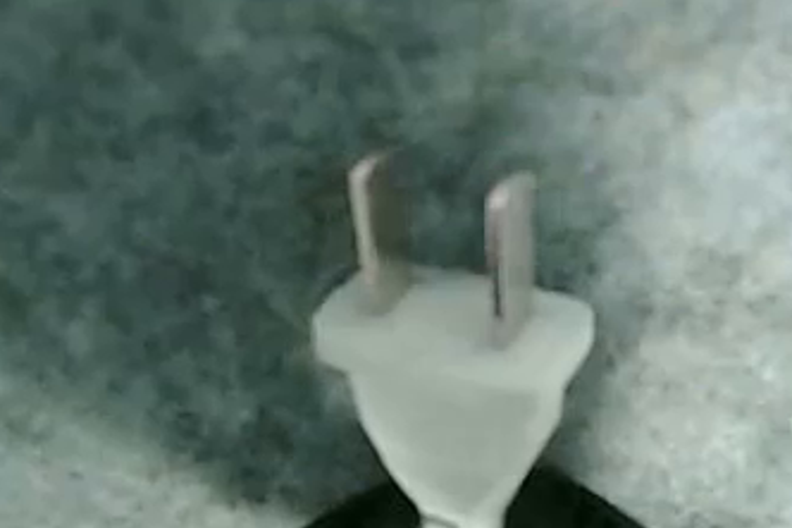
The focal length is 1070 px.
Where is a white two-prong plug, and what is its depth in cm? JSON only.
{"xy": [461, 361], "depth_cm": 9.6}
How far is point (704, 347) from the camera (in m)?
0.106
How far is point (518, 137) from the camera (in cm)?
9.5
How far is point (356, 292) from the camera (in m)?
0.102
